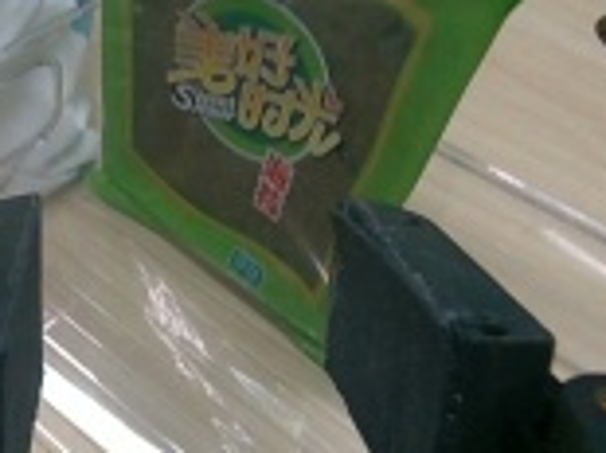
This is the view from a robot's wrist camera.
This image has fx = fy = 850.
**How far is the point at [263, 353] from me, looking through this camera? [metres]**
0.272 m

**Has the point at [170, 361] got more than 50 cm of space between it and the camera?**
No

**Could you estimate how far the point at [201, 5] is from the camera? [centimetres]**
22.3 cm

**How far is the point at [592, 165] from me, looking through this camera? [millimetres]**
366 mm

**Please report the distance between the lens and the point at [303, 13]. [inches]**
8.1 in

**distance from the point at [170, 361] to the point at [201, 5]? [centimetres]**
10.9 cm

